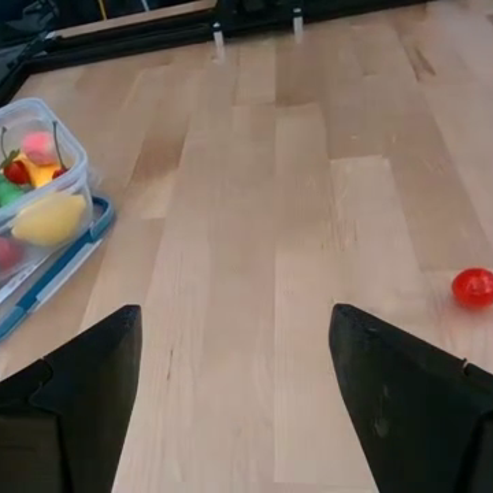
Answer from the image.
[request] What's the actual width across the yellow lemon near (49, 218)? Give it in mm.
[reply] 52 mm
